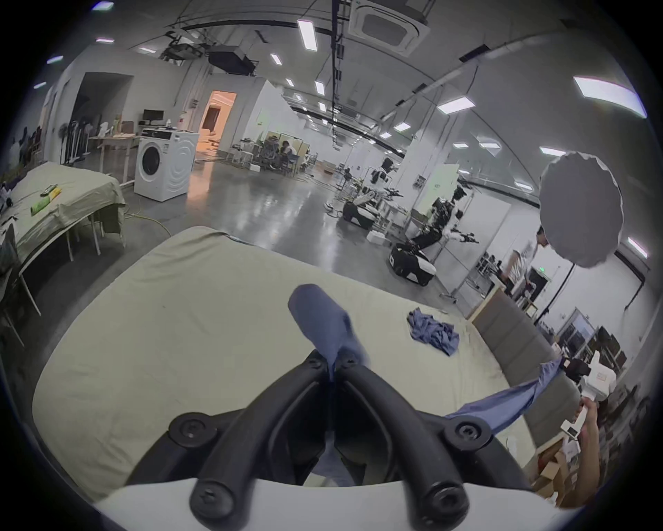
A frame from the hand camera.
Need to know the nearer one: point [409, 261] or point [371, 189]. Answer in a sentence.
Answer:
Point [409, 261] and point [371, 189] differ in depth, and the closer of them is point [409, 261].
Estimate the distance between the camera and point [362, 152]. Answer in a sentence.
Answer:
The camera is separated from point [362, 152] by 21.4ft.
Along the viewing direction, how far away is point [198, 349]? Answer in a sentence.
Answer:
The camera is separated from point [198, 349] by 1.3ft.
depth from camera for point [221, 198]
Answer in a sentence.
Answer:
From the look of it, point [221, 198] is 8.2ft from the camera.
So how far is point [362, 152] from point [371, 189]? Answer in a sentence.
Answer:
As the crow flies, point [362, 152] to point [371, 189] is 12.4ft.
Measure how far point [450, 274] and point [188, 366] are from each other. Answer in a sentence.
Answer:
A straight line from point [450, 274] to point [188, 366] would be 11.6ft long.
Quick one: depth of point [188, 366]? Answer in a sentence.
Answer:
The distance from the camera to point [188, 366] is 1.1ft.
